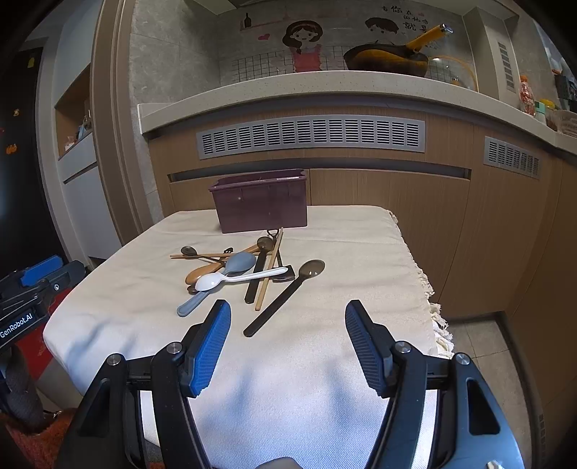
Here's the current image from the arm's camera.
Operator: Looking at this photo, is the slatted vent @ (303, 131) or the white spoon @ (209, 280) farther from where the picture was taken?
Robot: slatted vent
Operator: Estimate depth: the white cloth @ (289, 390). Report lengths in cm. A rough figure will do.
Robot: 16
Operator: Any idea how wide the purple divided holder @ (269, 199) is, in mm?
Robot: 178
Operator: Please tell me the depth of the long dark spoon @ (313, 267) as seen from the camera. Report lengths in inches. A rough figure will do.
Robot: 13
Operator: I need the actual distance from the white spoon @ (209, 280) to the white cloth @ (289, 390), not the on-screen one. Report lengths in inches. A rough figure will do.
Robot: 7
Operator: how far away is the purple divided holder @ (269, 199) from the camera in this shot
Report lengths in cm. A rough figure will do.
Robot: 41
